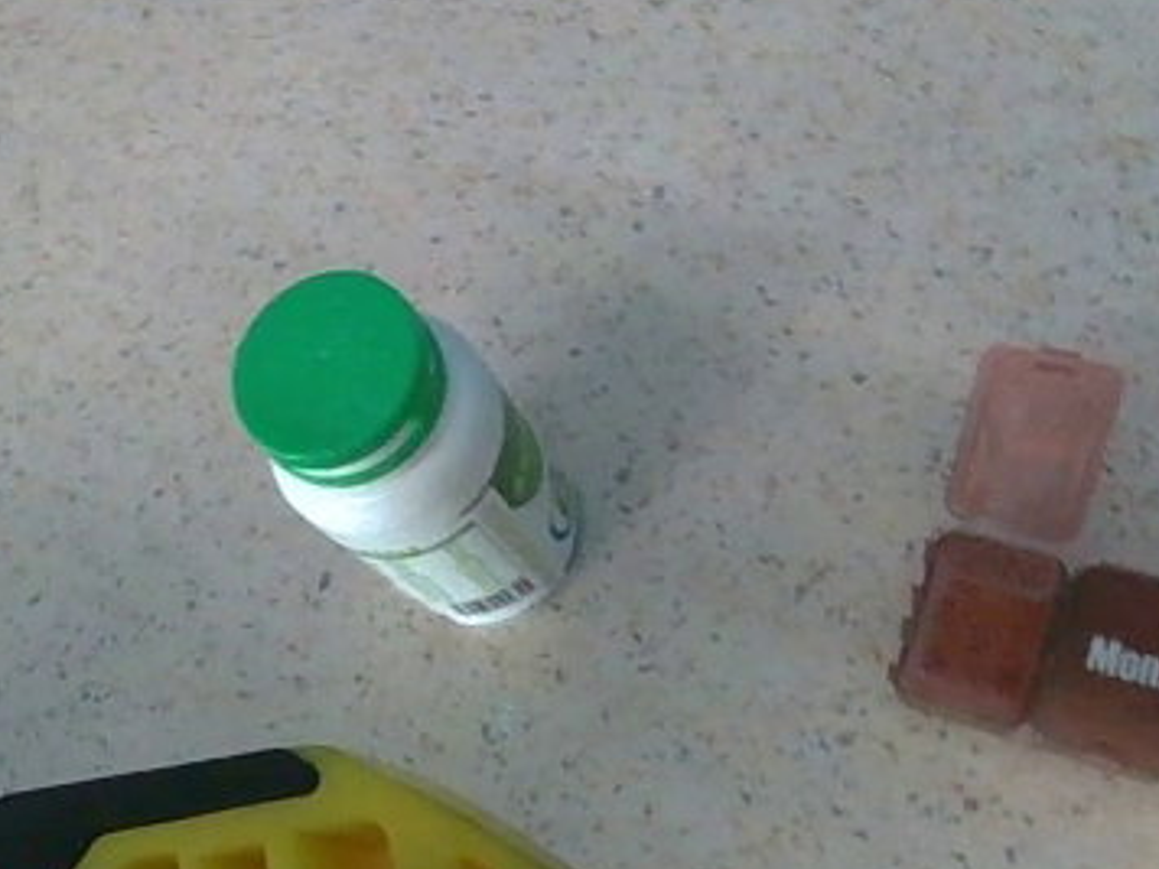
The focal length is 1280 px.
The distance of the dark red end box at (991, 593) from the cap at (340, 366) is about six inches.
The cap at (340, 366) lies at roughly nine inches from the camera.
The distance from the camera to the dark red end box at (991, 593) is ten inches.
